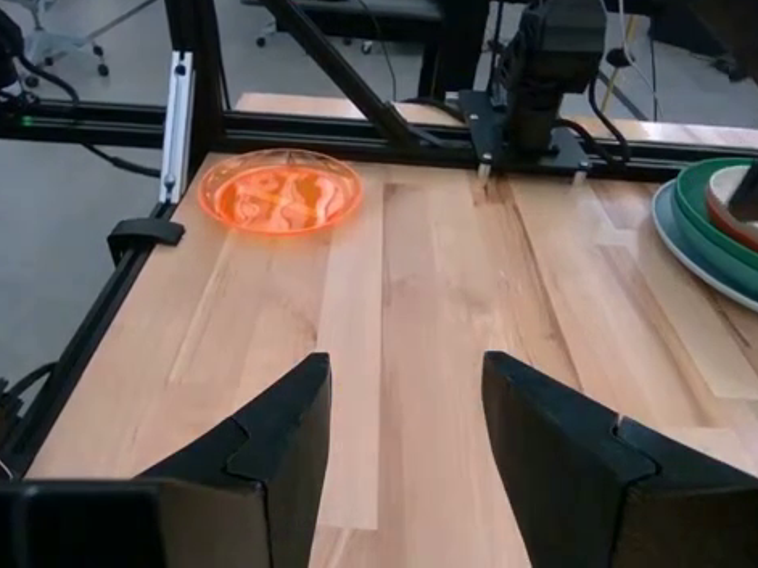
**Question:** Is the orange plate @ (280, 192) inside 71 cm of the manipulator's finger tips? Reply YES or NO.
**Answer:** YES

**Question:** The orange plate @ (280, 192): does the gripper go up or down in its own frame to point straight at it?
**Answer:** down

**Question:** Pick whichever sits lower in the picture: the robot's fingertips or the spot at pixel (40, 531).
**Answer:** the spot at pixel (40, 531)

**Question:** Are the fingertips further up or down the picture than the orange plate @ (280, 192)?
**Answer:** down

